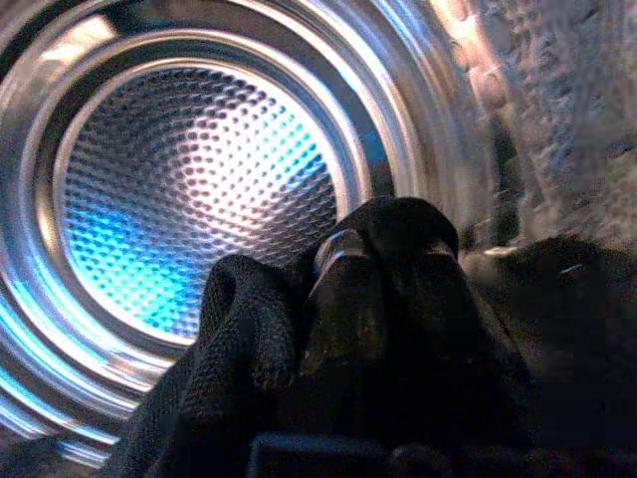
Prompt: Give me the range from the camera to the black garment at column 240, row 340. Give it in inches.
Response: 2.6

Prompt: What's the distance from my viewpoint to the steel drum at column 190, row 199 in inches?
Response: 17.8

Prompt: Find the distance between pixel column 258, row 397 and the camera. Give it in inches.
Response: 2.4

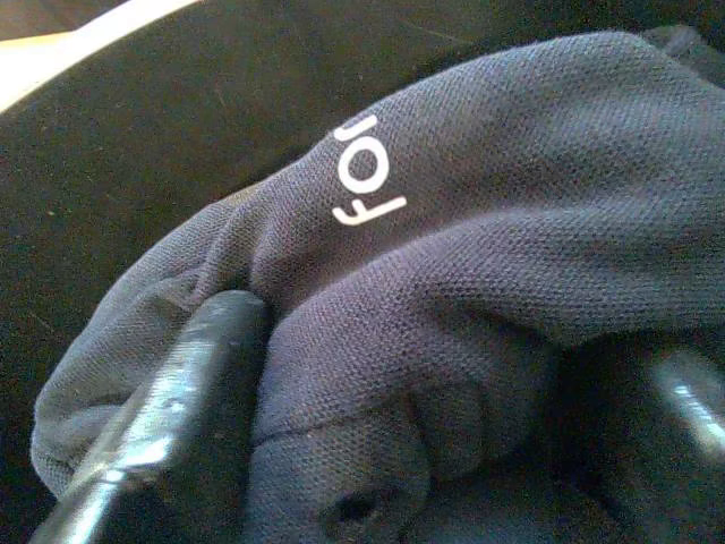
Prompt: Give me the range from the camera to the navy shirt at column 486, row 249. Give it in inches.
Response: 2.6

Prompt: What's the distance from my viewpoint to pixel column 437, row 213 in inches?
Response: 3.0

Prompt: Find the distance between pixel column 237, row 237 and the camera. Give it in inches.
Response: 3.8

